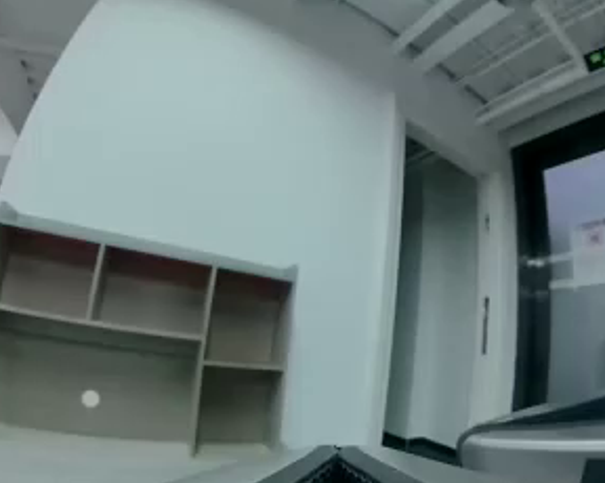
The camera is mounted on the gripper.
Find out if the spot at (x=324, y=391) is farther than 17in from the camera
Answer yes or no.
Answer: yes
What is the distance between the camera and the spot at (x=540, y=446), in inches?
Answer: It's 3.0in away.
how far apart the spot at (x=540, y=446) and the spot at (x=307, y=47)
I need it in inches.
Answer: The distance is about 64.0in.
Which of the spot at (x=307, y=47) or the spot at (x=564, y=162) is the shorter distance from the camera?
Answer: The closer one is the spot at (x=307, y=47).
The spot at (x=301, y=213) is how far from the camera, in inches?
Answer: Around 46.4in.
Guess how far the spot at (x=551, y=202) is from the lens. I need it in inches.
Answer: Maybe 71.6in.
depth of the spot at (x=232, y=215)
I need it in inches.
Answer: Roughly 41.8in from the viewpoint.
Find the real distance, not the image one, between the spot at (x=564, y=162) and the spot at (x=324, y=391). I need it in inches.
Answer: 85.5in
